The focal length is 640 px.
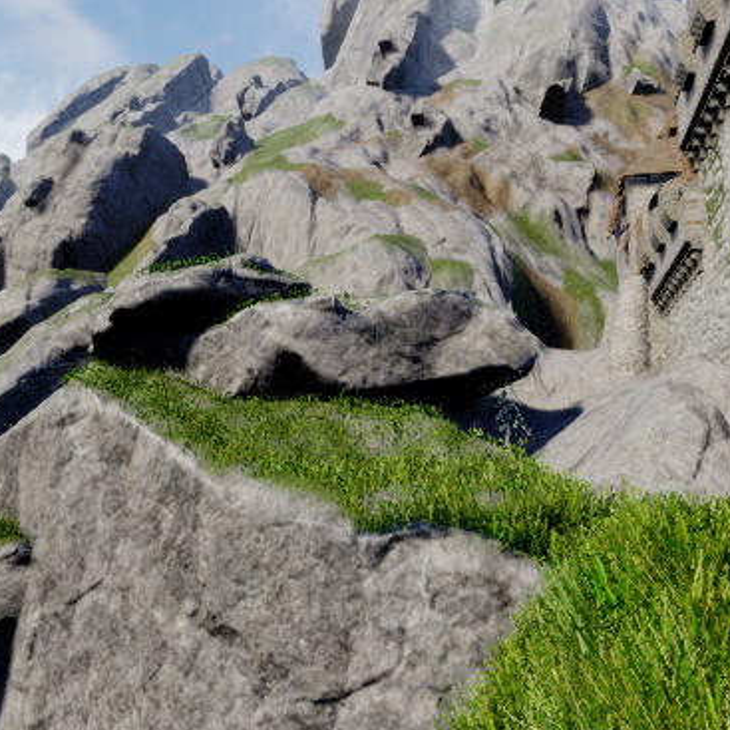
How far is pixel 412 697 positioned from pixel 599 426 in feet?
55.8

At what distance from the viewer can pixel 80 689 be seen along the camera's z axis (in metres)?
21.1

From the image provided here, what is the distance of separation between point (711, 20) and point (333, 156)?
153 ft

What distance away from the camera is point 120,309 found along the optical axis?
2596 cm

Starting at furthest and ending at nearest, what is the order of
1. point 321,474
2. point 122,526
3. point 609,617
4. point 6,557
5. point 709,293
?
1. point 709,293
2. point 6,557
3. point 122,526
4. point 321,474
5. point 609,617

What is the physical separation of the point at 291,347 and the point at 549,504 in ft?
38.9

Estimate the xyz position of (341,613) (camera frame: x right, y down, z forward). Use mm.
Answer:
(-640, 5585, 15525)

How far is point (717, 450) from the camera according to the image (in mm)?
20123

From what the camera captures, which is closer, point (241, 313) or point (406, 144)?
point (241, 313)

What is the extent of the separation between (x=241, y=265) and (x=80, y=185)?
41.6 m

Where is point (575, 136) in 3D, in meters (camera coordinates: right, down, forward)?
(23.66, -26.29, 71.87)

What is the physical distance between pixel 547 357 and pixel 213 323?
20277mm

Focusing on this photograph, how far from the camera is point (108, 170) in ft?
207

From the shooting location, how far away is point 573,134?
72318 mm

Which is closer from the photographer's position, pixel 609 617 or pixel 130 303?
pixel 609 617

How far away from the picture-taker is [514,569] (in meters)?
14.3

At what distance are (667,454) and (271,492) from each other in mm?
11756

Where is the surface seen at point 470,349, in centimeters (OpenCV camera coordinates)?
(454, -90, 2886)

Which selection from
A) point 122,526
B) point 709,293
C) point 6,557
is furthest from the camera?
point 709,293

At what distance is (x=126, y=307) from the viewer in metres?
25.6

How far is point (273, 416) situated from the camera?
895 inches

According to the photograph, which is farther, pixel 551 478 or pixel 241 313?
pixel 241 313

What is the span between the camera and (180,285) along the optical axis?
25944 mm
